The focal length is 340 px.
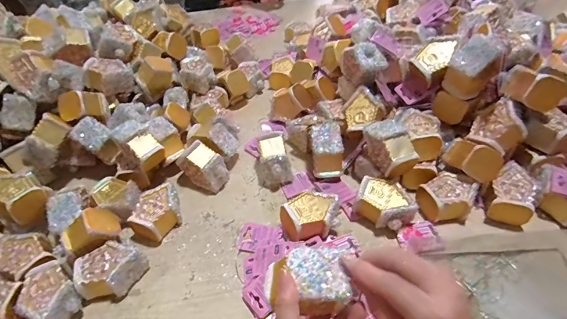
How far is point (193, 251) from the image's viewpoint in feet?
1.64

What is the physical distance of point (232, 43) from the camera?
816 mm

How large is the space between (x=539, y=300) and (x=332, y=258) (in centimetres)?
30.8

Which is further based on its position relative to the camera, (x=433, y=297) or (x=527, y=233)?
(x=527, y=233)

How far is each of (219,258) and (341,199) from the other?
8.14 inches

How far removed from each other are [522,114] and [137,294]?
0.61 m

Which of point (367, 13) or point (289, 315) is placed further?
point (367, 13)

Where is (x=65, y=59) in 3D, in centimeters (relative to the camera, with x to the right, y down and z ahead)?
(-40.7, -18.6, 62.4)

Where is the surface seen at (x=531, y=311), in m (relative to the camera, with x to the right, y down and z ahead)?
(0.296, 0.182, 0.417)

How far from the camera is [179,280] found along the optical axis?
1.542ft

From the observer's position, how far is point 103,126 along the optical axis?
0.57m

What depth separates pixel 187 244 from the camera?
509mm

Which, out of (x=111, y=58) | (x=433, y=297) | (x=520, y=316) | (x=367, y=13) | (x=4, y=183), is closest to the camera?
(x=433, y=297)

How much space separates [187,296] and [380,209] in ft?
0.95

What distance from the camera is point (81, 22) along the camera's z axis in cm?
66.4

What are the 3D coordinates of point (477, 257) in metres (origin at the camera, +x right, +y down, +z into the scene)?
(0.260, 0.131, 0.466)

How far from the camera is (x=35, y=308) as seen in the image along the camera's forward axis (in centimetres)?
39.8

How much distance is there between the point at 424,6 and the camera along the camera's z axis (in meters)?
0.66

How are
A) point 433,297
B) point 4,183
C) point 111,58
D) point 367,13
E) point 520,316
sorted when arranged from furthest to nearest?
point 367,13 → point 111,58 → point 4,183 → point 520,316 → point 433,297

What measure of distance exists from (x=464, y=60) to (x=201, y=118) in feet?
1.42

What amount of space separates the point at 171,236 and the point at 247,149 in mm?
211

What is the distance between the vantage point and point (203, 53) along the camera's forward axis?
2.473ft
